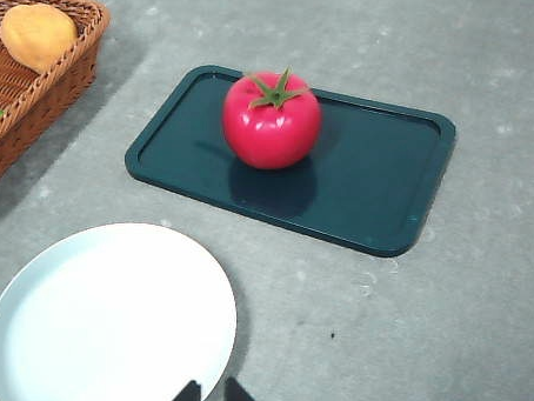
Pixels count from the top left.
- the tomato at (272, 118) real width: 8.1 centimetres
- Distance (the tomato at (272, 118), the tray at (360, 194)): 9.7 centimetres
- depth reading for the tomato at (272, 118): 42.2 centimetres
